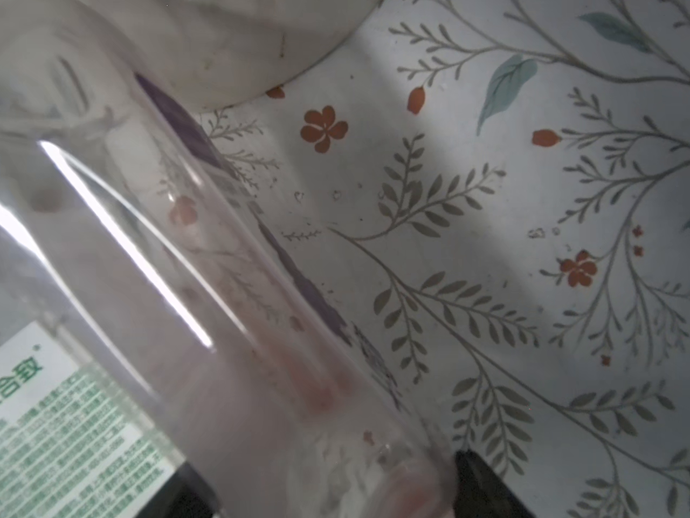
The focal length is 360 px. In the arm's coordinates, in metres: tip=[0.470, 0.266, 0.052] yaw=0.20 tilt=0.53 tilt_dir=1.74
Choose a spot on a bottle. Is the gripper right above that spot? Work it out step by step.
Bottle: at (69, 169)
Where the gripper would land: (339, 419)
Offset right in the picture ≈ -0.055 m
Offset up in the picture ≈ 0.067 m
Picture right, in the arm's axes = (cos(yaw), sin(yaw)) = (cos(0.20), sin(0.20)) = (0.980, 0.199)
Picture up, in the arm's axes = (-sin(yaw), cos(yaw)) = (-0.199, 0.980)
Move = offset right × picture right + offset up × picture up = -0.055 × (0.980, 0.199) + 0.067 × (-0.199, 0.980) = (-0.067, 0.055) m
Goal = tip + move = (0.470, 0.266) + (-0.067, 0.055) = (0.403, 0.321) m
Length of the move = √((-0.067)² + 0.055²) = 0.087 m
Lined up (within 0.02 m)? 0.087 ≥ 0.02, so no
